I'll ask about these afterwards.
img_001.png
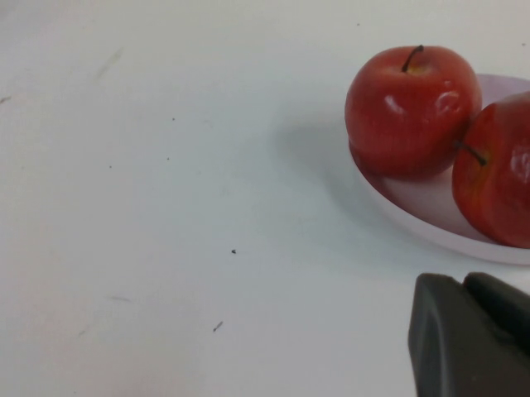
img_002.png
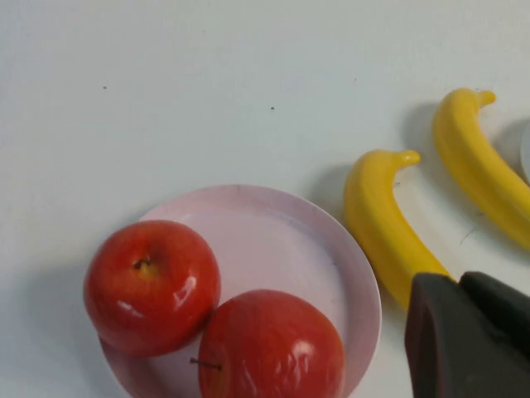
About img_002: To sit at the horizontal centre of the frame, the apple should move right.
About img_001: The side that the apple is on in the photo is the right.
